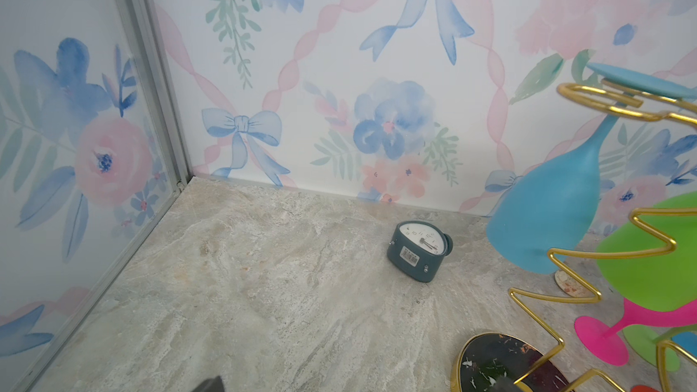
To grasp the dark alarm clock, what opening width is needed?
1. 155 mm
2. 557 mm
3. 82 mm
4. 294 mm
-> 3.
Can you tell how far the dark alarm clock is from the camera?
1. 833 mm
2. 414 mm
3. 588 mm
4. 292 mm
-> 2.
